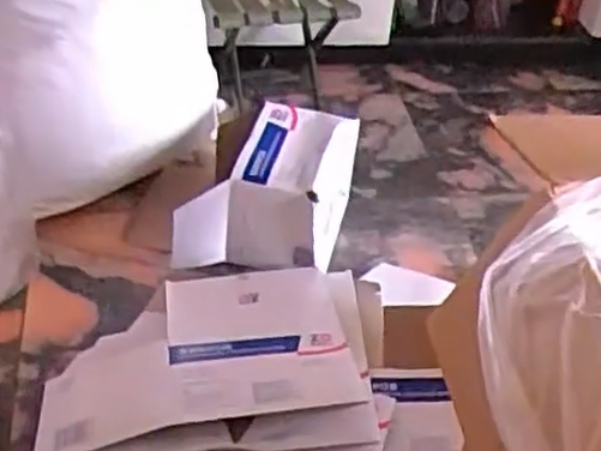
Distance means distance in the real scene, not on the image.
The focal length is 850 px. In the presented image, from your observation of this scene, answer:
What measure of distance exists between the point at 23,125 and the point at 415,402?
760mm

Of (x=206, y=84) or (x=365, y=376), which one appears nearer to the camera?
(x=365, y=376)

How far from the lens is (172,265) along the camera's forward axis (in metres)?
1.398

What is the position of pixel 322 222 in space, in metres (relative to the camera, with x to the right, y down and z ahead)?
(0.035, -0.005, 1.383)

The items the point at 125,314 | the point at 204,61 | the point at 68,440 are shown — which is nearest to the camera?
the point at 68,440

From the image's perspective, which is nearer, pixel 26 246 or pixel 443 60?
pixel 26 246

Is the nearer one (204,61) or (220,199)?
(220,199)

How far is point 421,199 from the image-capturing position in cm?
157.6

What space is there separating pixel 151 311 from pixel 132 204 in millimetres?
239

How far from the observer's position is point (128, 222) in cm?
141.0

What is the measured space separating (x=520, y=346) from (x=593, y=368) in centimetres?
8.2

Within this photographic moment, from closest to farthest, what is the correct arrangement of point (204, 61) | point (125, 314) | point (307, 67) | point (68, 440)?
point (68, 440) → point (125, 314) → point (204, 61) → point (307, 67)

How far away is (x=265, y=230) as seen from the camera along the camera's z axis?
1344 mm

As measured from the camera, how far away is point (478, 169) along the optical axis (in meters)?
1.667

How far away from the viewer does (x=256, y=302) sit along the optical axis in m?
1.257

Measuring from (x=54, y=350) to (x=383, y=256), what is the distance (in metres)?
0.553

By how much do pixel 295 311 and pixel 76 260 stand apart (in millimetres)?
380

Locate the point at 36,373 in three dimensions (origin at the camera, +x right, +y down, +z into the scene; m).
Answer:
(-0.378, 0.212, 1.220)

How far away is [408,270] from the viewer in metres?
1.397

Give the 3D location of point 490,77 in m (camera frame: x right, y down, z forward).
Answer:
(0.424, -0.332, 1.885)

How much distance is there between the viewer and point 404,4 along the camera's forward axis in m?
1.952

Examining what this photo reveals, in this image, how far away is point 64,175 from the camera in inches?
56.43

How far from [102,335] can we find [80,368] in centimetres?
10.0
